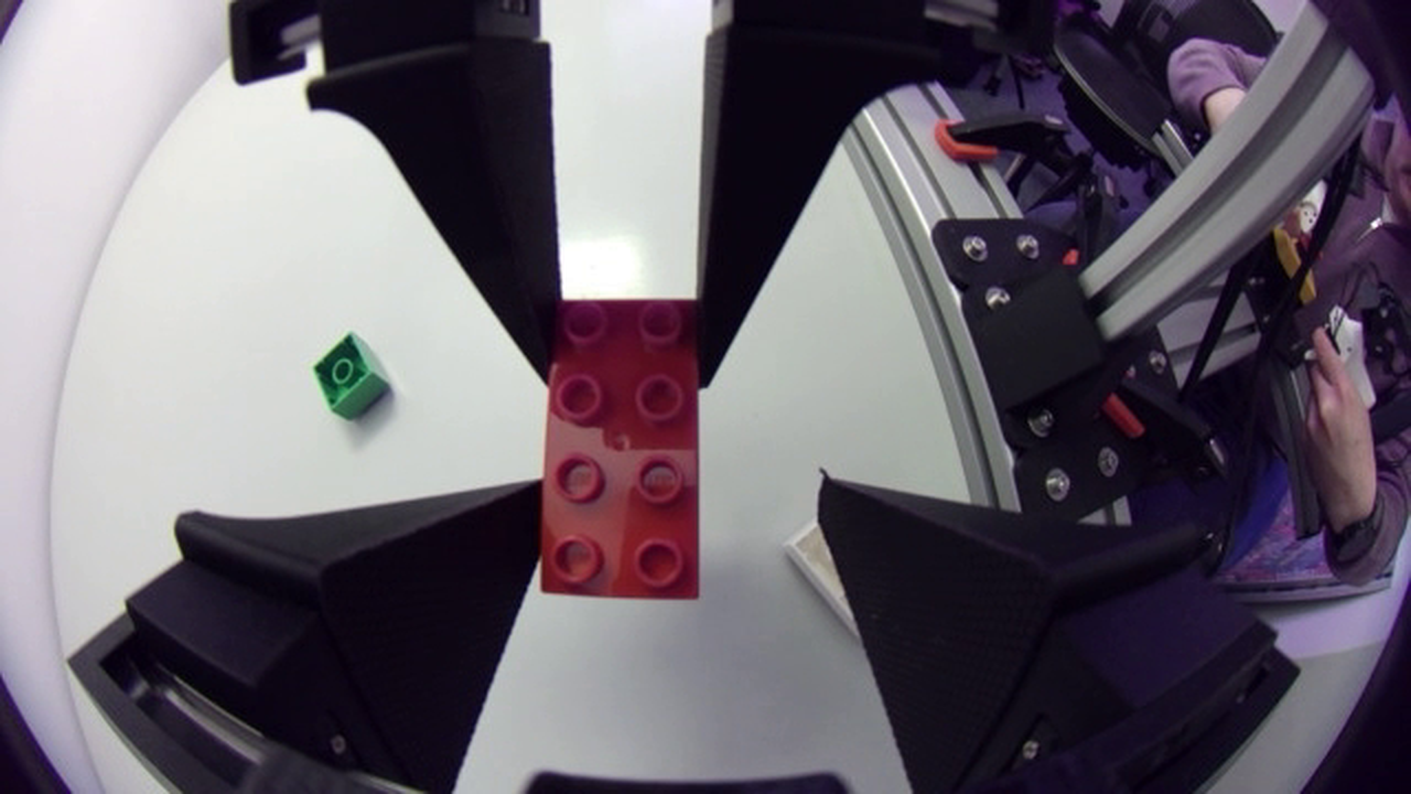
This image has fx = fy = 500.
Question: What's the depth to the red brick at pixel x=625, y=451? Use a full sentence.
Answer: The distance from the camera to the red brick at pixel x=625, y=451 comes out to 9.6 cm.

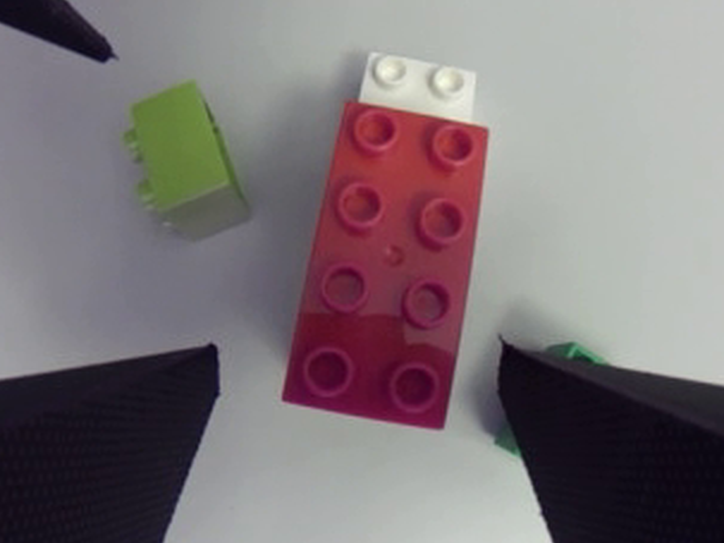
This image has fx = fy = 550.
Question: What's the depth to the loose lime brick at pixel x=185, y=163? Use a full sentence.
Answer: The distance from the camera to the loose lime brick at pixel x=185, y=163 comes out to 12.6 cm.

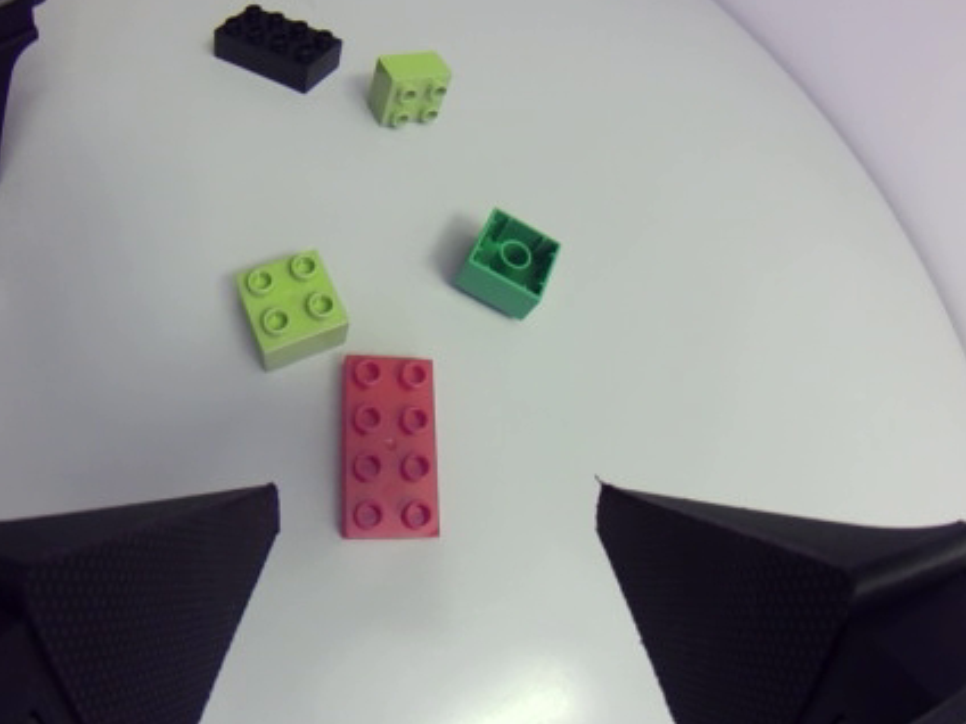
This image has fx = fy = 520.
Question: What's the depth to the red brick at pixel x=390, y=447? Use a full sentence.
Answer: The distance from the camera to the red brick at pixel x=390, y=447 comes out to 17.0 cm.

